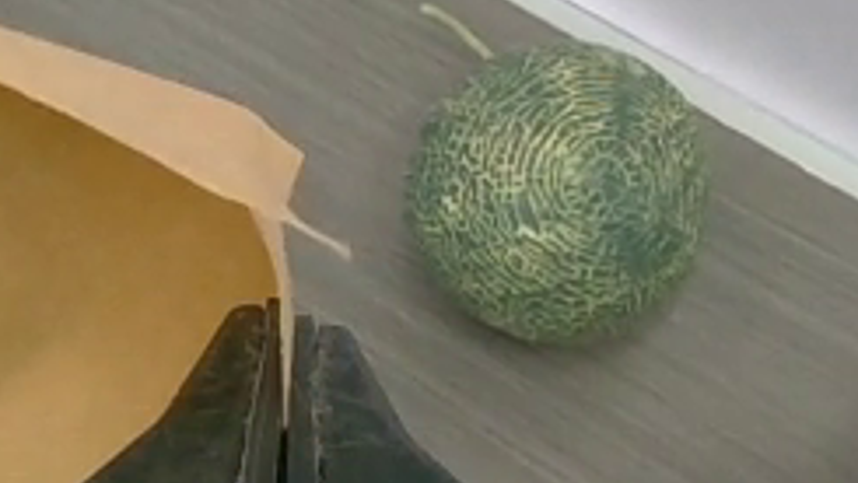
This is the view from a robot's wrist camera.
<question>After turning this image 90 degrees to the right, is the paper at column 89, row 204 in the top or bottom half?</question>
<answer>Top.</answer>
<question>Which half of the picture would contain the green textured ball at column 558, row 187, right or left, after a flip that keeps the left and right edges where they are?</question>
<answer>Right.</answer>
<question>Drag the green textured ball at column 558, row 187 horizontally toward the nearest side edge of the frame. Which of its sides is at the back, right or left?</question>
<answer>Left.</answer>
